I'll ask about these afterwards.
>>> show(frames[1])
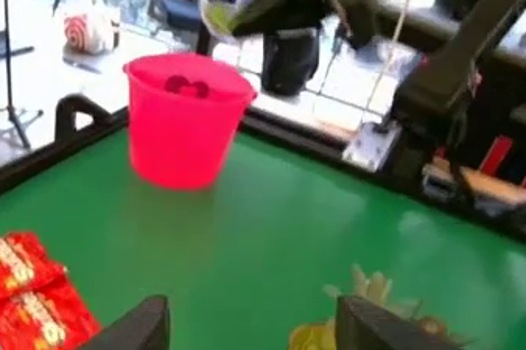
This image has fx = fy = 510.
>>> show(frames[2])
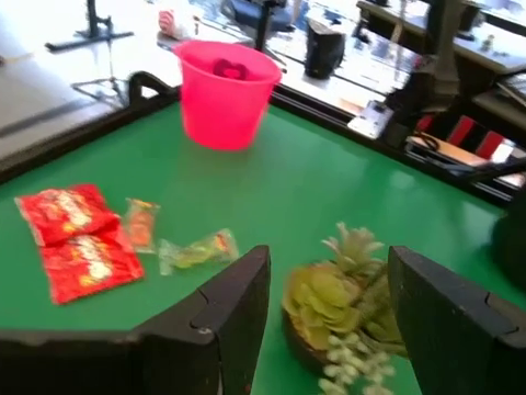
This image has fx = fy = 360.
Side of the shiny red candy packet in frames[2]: left.
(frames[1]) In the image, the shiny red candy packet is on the left.
